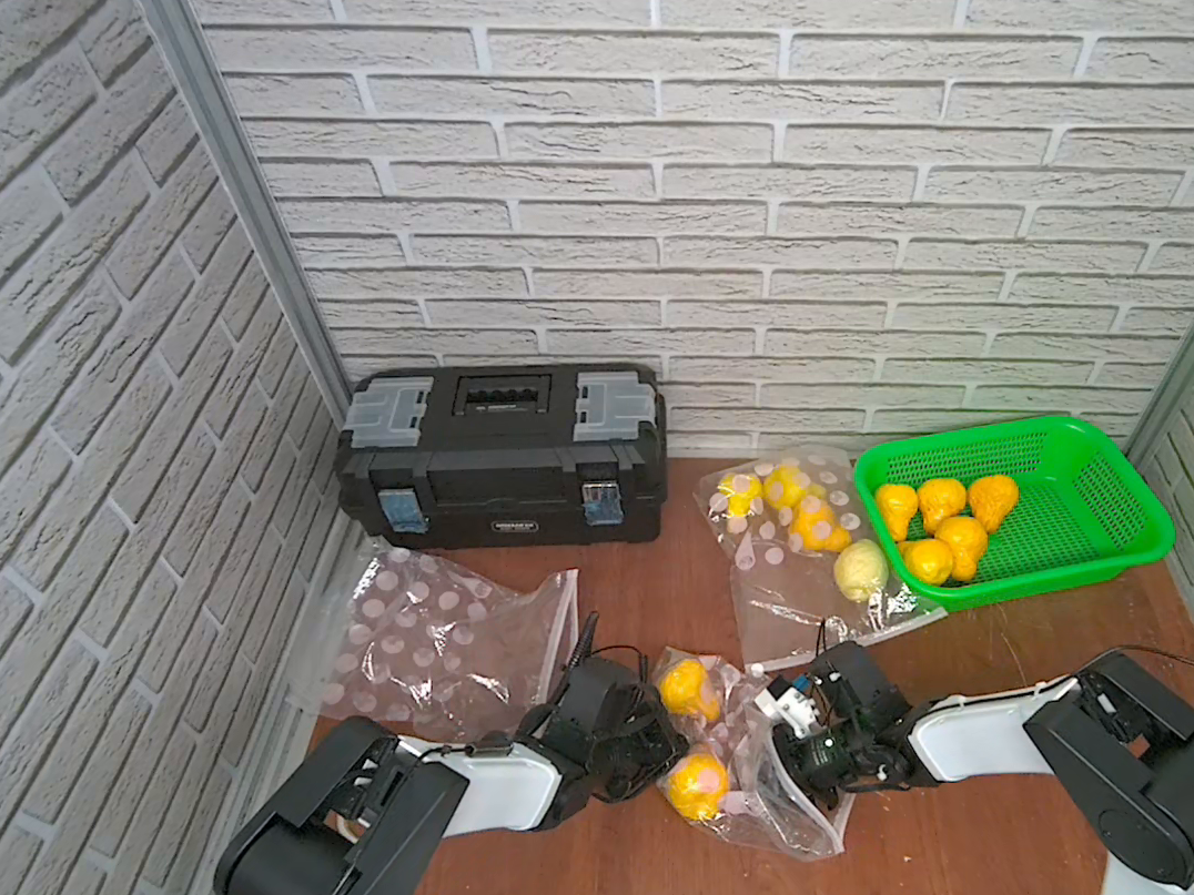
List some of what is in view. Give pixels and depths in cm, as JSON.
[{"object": "black plastic toolbox", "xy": [481, 457], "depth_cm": 98.8}, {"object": "clear zip bag with pears", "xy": [782, 522], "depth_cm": 107.7}, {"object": "green plastic basket", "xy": [1034, 505], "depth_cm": 116.4}]
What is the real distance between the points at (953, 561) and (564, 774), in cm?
59.6
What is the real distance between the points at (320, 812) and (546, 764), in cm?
21.5
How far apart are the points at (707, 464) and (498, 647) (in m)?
0.451
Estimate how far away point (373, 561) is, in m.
0.981
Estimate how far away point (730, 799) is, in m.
0.845
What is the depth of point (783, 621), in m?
1.043
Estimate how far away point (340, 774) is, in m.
0.488
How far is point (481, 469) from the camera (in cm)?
98.9
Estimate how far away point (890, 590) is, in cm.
101.2
